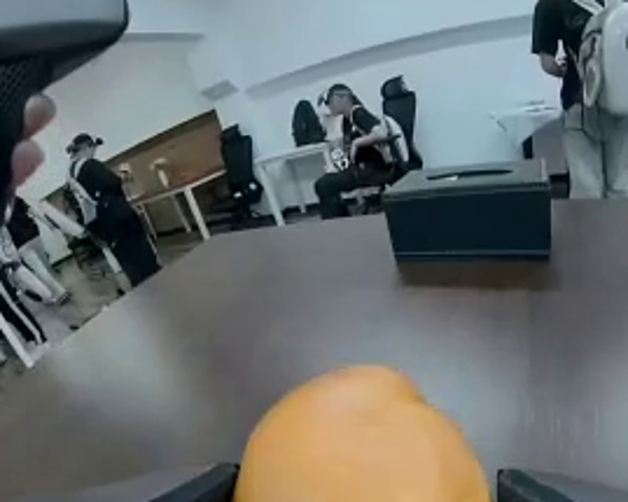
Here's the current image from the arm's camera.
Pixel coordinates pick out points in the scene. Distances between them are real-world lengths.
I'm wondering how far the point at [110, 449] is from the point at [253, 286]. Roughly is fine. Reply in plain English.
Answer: Close to 329 millimeters.
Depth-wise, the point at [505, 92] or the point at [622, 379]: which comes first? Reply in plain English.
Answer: The point at [622, 379] is the nearer one.
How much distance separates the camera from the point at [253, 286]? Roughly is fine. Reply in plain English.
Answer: The camera is 589 millimeters from the point at [253, 286].
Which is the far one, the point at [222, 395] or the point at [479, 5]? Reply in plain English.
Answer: The more distant is the point at [479, 5].
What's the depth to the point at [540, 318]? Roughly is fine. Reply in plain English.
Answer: Roughly 297 millimeters.
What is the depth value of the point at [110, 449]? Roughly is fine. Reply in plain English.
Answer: It's about 316 millimeters away.
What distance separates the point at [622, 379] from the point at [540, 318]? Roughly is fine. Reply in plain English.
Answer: It comes to 103 millimeters.
